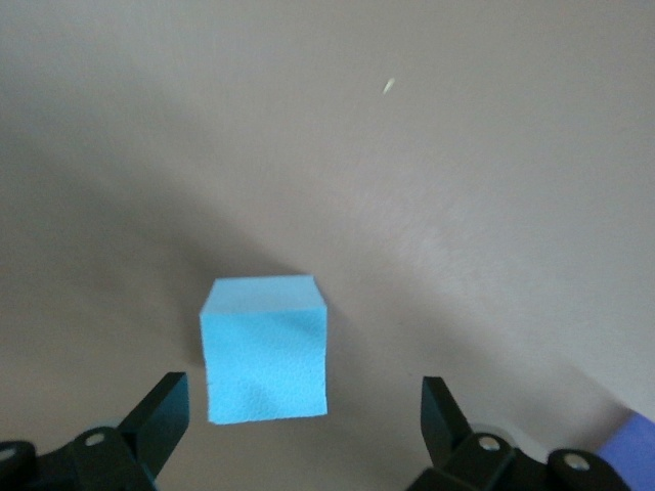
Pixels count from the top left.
Query: How far is the blue block at (262, 324) displaced sideways from the gripper fingers in millimeters? Format: JSON Count right as positive.
Result: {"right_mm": -21}
Query: I'd like to know the vertical offset, gripper frame, from my fingers' line to the blue block at (262, 324). I need it in millimeters. Format: JSON Count up as positive.
Result: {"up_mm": 26}
Query: Still short of the blue block at (262, 324) after the jaws advance 10 millimetres straight ahead? Format: JSON
Result: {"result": true}
